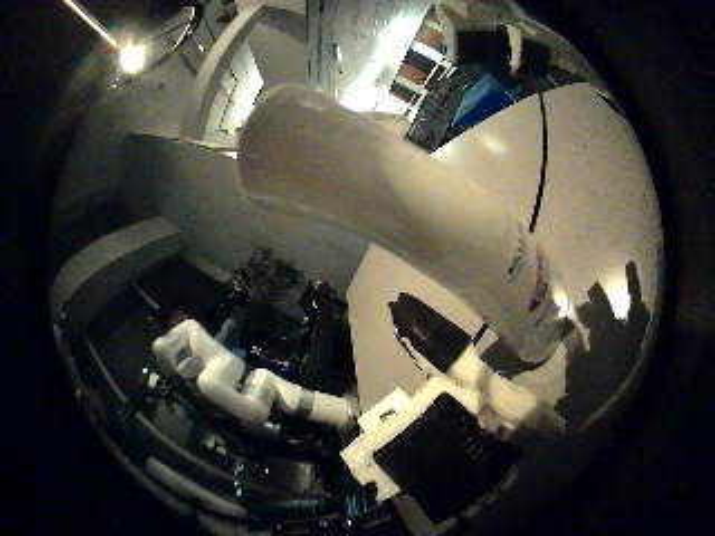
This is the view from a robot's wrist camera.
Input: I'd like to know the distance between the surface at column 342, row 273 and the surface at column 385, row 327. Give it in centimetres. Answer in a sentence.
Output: The straight-line distance between the surface at column 342, row 273 and the surface at column 385, row 327 is 198.3 centimetres.
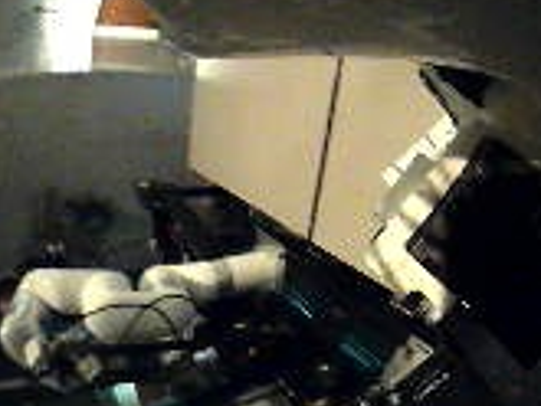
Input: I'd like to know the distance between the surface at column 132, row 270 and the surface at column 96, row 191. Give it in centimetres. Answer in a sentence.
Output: The straight-line distance between the surface at column 132, row 270 and the surface at column 96, row 191 is 108.4 centimetres.
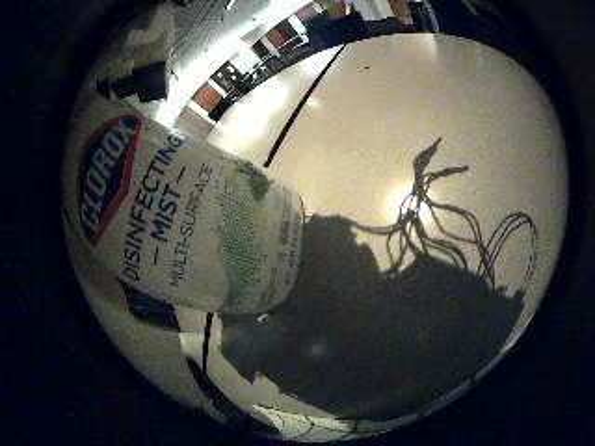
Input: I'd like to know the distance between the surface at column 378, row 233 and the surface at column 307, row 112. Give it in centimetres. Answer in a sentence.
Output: The straight-line distance between the surface at column 378, row 233 and the surface at column 307, row 112 is 16.8 centimetres.
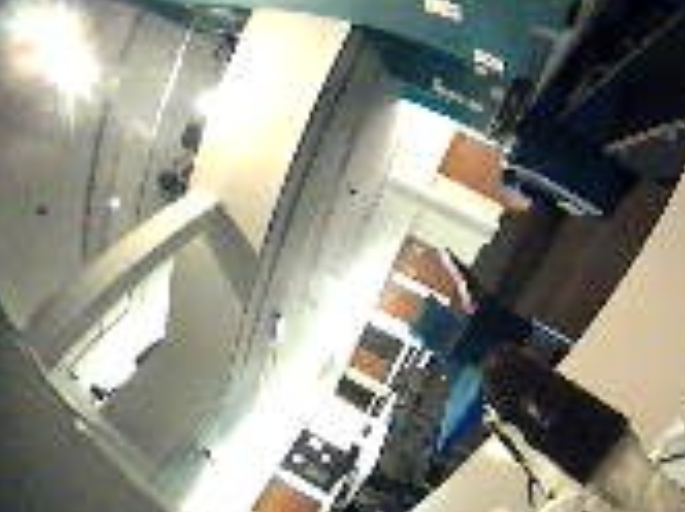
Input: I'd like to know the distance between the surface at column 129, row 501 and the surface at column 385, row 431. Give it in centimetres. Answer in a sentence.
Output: The straight-line distance between the surface at column 129, row 501 and the surface at column 385, row 431 is 246.7 centimetres.
